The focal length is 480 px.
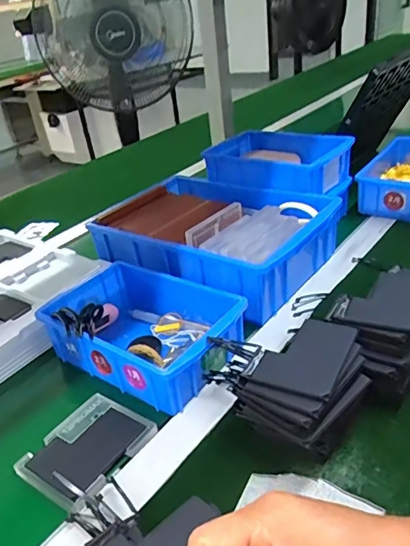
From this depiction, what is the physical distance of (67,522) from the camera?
14.30 inches

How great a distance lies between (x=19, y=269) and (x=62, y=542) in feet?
1.315

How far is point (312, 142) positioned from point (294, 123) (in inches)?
60.59

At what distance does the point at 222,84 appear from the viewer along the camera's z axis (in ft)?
3.425

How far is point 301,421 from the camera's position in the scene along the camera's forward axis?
35.1 cm

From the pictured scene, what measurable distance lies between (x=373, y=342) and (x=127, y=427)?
232 mm

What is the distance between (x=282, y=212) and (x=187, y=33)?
980 mm

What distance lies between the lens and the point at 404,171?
0.867 m

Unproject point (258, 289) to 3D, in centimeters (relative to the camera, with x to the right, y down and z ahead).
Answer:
(5.9, 1.8, 52.9)

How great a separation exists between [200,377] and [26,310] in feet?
0.839

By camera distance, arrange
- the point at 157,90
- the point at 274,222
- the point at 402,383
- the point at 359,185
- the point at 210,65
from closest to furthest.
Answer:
1. the point at 402,383
2. the point at 274,222
3. the point at 359,185
4. the point at 210,65
5. the point at 157,90

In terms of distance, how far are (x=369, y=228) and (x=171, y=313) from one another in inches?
14.23

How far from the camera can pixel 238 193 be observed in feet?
2.406

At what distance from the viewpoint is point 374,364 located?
1.372ft

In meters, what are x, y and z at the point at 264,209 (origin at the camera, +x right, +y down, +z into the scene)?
(0.080, -0.086, 0.657)

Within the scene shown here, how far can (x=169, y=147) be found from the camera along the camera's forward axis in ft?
3.655

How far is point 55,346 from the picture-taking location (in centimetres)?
53.1

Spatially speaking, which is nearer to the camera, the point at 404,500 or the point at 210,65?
the point at 404,500

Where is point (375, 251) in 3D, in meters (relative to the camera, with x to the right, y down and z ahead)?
(0.237, -0.029, 0.677)

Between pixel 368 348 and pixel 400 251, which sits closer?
pixel 368 348

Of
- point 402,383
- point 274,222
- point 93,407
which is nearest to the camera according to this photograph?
point 402,383

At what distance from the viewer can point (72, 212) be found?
3.967 feet

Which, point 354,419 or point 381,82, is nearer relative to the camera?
point 354,419
